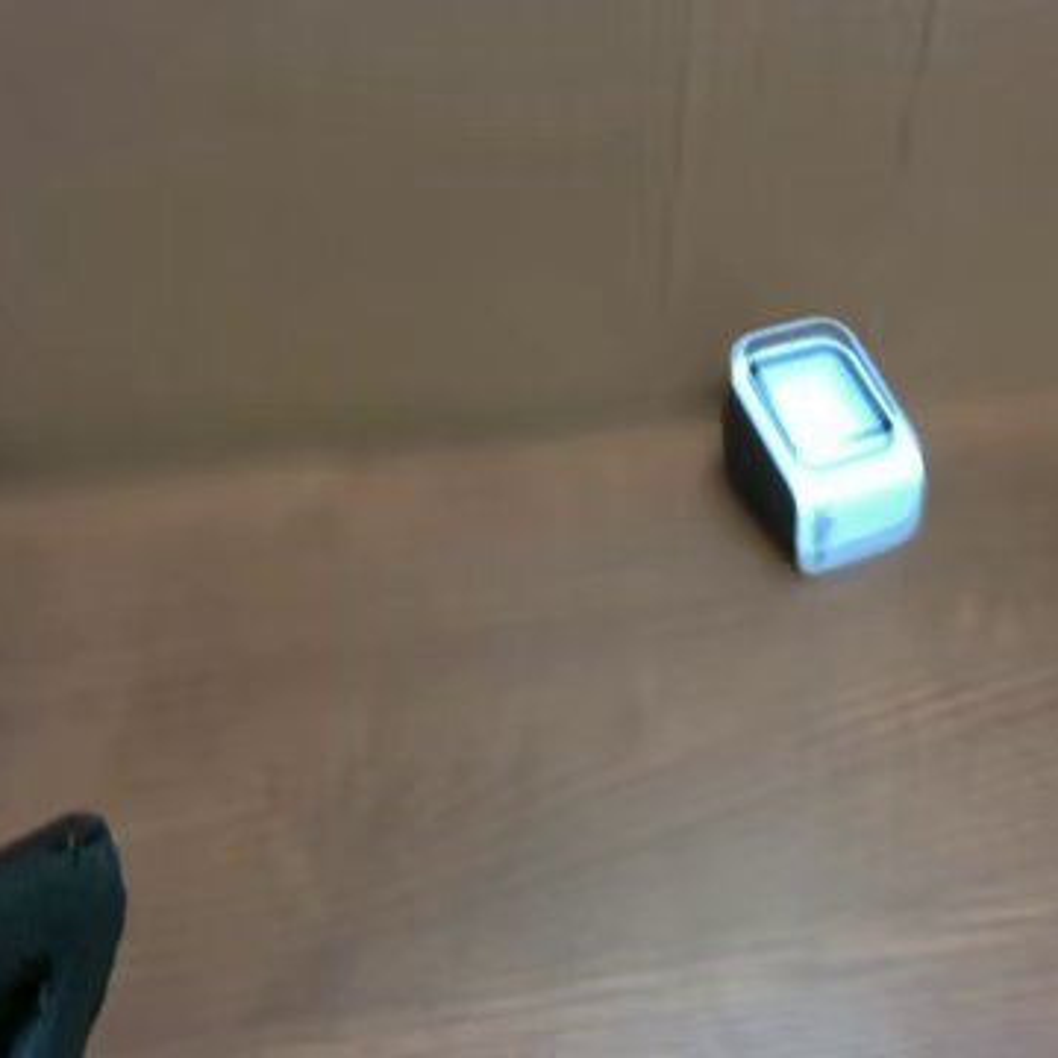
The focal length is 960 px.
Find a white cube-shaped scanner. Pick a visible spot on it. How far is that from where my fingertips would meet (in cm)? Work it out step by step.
Where the fingertips would meet: pixel (597, 869), depth ≈ 9.5 cm
White cube-shaped scanner: pixel (815, 427), depth ≈ 56.1 cm
Forward = object depth - fingertip depth = 56.1 - 9.5 = 46.6 cm
Right of the fingertips ≈ 12.3 cm
Down from the fingertips ≈ -9.5 cm
Straight-line distance = √(forward² + right² + down²) = √(46.6² + 12.3² + (-9.5)²) = 49.1 cm
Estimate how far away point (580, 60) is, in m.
0.519
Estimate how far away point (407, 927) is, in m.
0.422
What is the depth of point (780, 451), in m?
0.552
